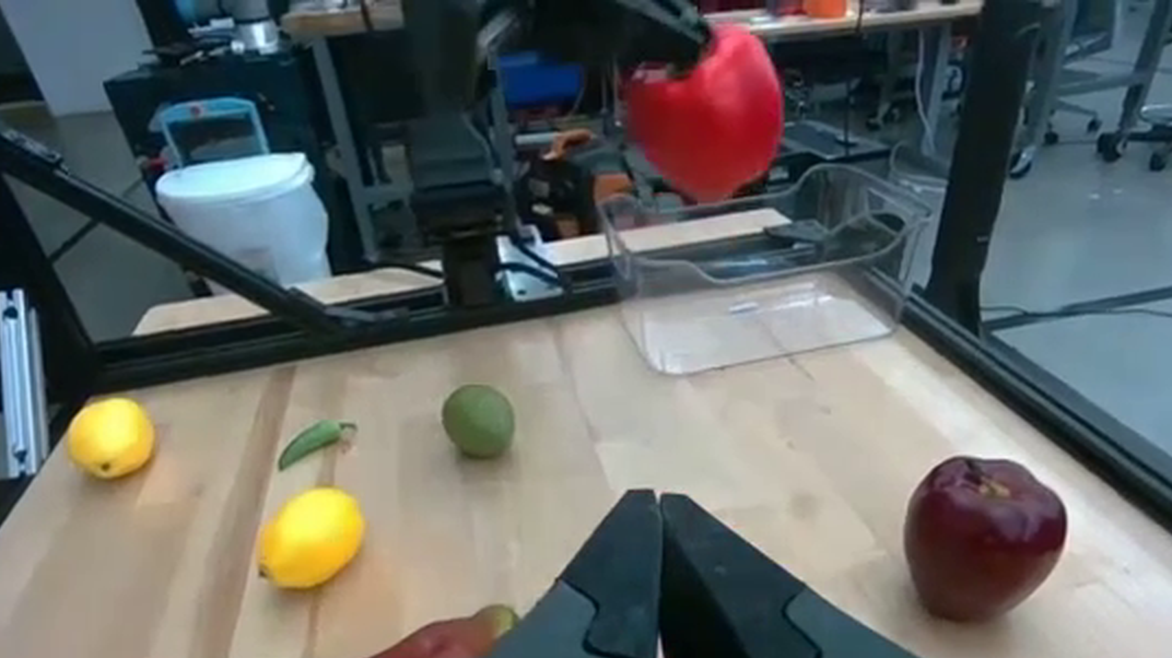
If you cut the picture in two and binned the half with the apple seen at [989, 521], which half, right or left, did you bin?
Right

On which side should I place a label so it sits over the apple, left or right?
Right

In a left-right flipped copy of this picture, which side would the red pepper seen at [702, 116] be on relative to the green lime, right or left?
Left

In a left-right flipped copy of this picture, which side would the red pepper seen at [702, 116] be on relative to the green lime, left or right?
Left

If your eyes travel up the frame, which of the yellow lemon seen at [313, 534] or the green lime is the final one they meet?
The green lime

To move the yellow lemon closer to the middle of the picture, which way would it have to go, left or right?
Right

